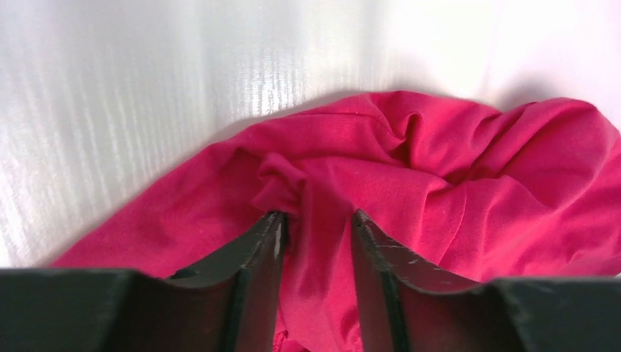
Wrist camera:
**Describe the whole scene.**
A wrinkled piece of bright pinkish-red cloth lies across a smooth, pale, slightly shiny surface. Two dark gripper fingers reach in from the bottom of the view, with a raised fold of the cloth between them.

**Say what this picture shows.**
A close-up of crumpled pinkish-red fabric on a pale surface, with a fold of it between two dark gripper fingers.

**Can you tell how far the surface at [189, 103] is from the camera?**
Roughly 127 millimeters.

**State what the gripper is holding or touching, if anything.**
The gripper has a fold of pinkish-red cloth between its two dark fingers.

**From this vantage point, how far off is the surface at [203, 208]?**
The surface at [203, 208] sits about 138 millimeters away.

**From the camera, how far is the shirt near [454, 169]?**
Its depth is about 188 millimeters.

